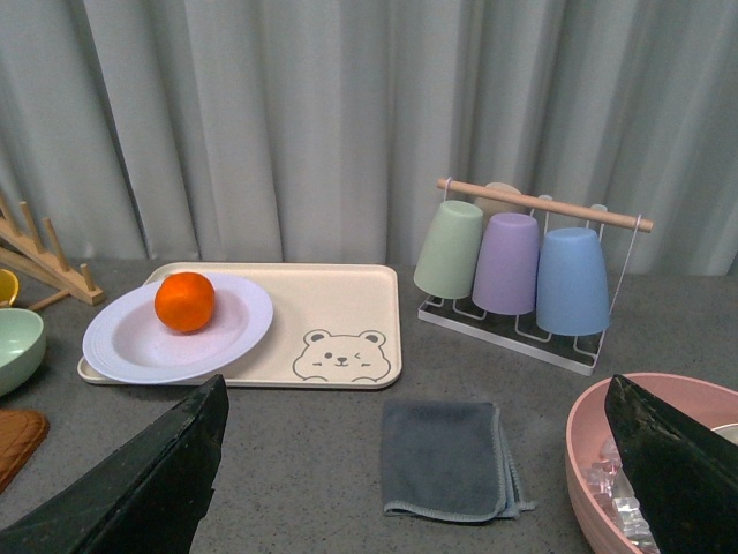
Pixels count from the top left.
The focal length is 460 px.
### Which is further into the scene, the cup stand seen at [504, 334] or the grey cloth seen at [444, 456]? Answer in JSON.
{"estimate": "cup stand"}

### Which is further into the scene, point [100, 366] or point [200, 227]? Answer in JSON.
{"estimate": "point [200, 227]"}

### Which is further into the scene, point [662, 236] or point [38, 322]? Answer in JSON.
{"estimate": "point [662, 236]"}

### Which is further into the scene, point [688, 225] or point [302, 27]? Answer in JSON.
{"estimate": "point [688, 225]"}

